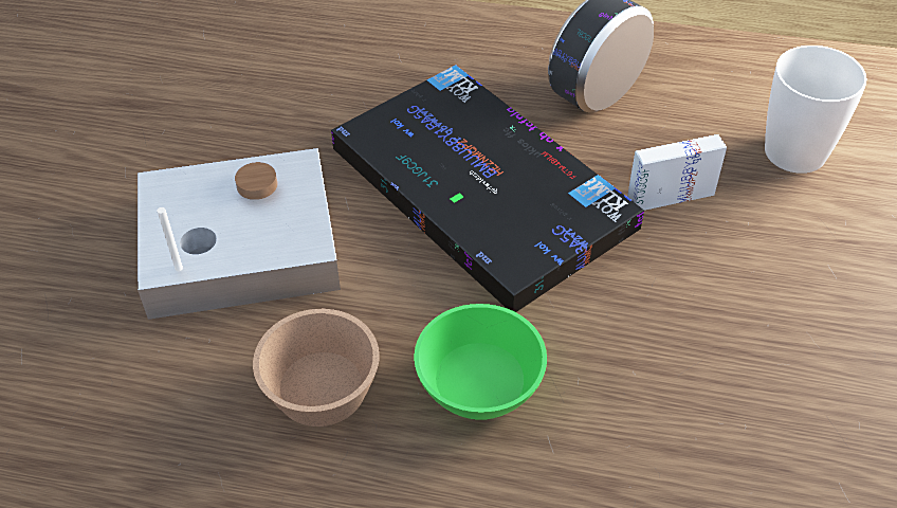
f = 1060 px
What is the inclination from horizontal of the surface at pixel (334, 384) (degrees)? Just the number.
0

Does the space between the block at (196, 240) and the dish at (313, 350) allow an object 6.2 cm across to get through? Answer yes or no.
No

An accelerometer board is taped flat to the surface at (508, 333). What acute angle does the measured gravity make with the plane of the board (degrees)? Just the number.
26

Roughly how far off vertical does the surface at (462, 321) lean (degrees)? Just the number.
21

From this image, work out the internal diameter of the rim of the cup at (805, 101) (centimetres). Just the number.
5.7

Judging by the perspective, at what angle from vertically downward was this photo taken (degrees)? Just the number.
41

